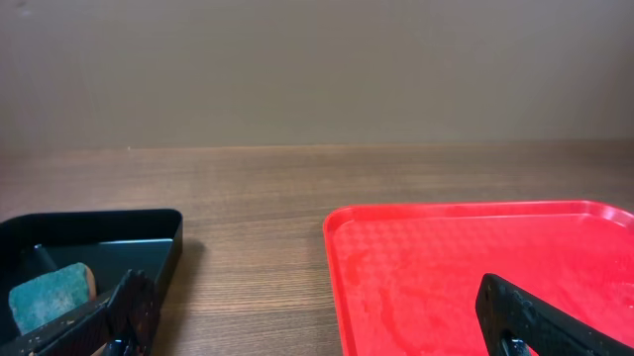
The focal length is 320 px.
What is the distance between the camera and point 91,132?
560 mm

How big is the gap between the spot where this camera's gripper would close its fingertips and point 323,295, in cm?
22.6

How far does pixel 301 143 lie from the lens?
0.61 meters

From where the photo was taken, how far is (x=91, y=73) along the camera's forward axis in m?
0.51

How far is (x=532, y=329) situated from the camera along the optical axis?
0.232 feet

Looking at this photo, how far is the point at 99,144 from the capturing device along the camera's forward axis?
0.57m

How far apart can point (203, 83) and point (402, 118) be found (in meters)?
0.36

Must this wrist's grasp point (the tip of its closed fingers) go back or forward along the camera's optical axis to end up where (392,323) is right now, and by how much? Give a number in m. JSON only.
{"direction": "forward", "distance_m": 0.186}

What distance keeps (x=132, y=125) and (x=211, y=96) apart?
15.1 cm

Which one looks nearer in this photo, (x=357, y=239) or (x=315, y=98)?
(x=357, y=239)

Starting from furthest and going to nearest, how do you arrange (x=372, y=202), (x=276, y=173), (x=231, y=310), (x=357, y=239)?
(x=276, y=173) → (x=372, y=202) → (x=357, y=239) → (x=231, y=310)

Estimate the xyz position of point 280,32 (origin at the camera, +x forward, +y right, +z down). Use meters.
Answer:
(0.516, -0.060, -0.237)

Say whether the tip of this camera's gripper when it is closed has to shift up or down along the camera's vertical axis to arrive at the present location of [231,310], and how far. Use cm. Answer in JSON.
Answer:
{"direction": "down", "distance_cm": 8.5}

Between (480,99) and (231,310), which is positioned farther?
(480,99)

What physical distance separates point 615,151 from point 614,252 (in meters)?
0.38

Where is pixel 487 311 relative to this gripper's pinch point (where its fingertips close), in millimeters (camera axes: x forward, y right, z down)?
(-6, 48, 3)

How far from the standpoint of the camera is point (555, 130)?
662mm

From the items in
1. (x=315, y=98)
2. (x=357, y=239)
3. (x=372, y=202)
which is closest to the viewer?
(x=357, y=239)

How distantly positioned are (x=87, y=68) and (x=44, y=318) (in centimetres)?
42.4

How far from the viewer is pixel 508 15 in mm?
540

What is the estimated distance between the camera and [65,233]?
0.35 metres

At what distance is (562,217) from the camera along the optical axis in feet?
1.41

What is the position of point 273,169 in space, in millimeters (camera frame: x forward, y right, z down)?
(526, -72, -16)

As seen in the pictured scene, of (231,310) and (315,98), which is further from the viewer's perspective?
(315,98)

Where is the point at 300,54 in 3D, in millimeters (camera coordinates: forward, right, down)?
(536, -29, -208)

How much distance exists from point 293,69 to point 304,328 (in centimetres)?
41.7

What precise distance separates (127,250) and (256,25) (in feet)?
1.23
